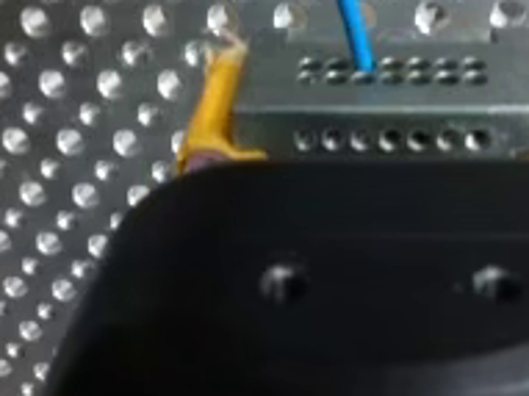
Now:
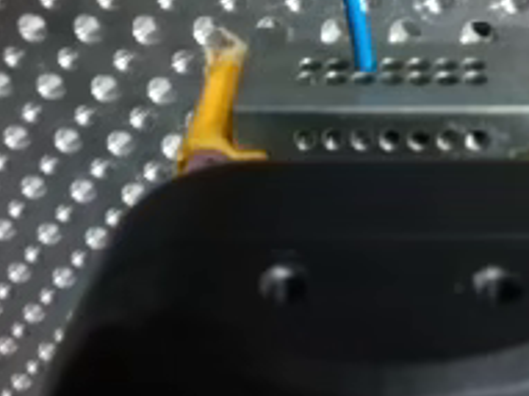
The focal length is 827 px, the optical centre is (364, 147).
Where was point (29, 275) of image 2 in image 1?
[26, 289]
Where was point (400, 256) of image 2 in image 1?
on the gripper
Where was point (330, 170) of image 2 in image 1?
on the gripper
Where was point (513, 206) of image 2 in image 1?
on the gripper
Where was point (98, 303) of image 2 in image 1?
on the gripper
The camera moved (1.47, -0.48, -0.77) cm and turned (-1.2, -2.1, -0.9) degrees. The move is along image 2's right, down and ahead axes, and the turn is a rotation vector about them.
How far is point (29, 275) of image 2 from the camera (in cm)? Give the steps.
Same point in image 1: (26, 289)
Lens distortion: small
Corrected for the turn = (26, 289) rotated by (1.2, 2.1, 0.9) degrees = (60, 264)
Shift in x = 60 - 29 = 31 px
Pixels from centre = 60 - 364 = -304 px
Depth = (focal length × move right - pixels from centre × move ahead) / shift = (827 × 1.47 - (-304) × (-0.77)) / 31 = (1215.69 - 234.08) / 31 = 981.61 / 31 = 31.7 cm
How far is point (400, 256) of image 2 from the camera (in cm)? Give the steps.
Same point in image 1: it moves with the camera, so can't triangulate
Depth ≈ 7.3 cm
